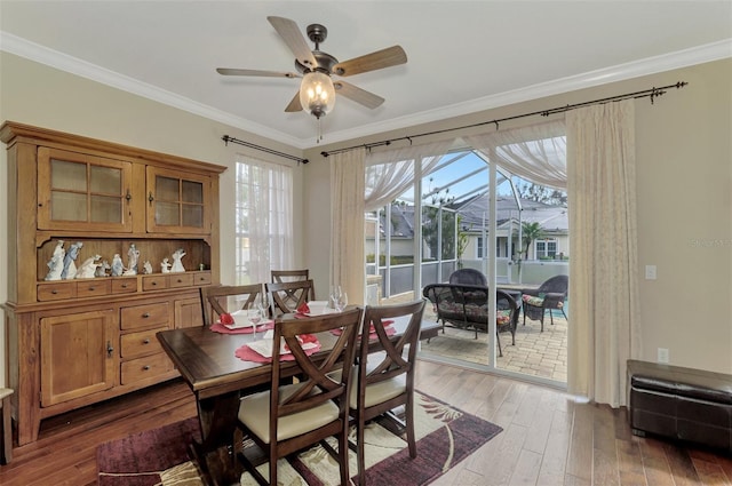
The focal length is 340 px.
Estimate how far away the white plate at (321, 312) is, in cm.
257.0
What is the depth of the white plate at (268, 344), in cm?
182.7
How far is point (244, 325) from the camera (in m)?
2.314
